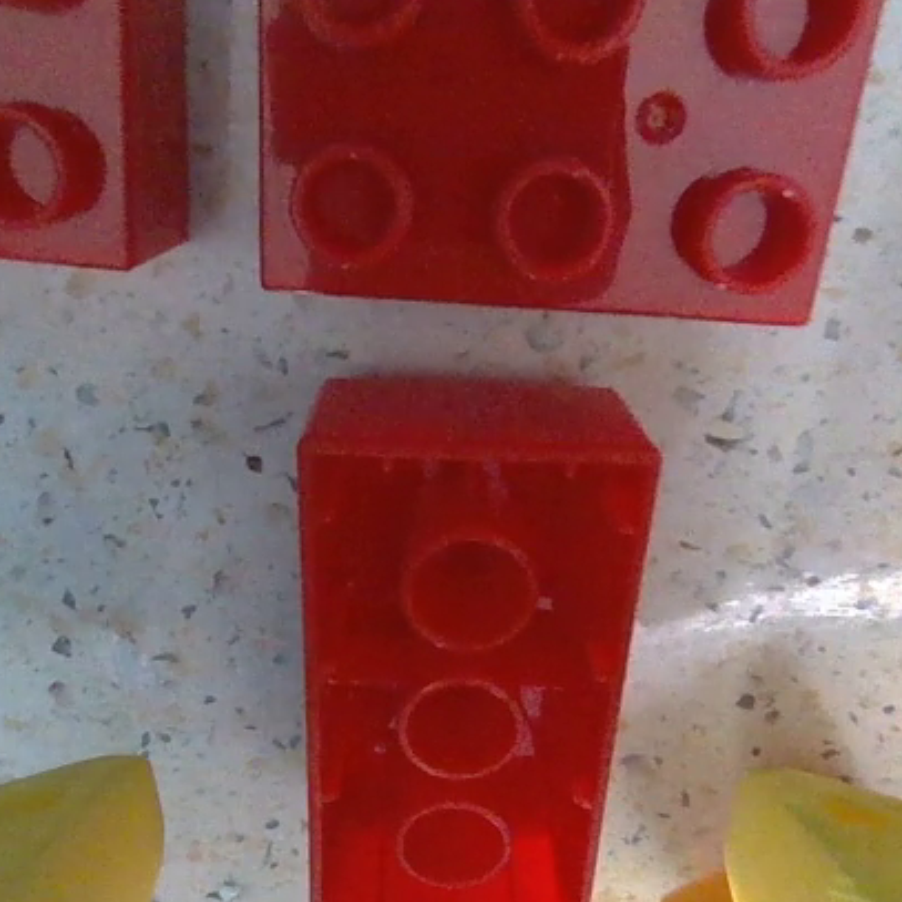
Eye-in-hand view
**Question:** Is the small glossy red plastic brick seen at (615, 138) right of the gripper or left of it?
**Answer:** Right.

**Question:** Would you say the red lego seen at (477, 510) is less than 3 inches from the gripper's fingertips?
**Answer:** Yes.

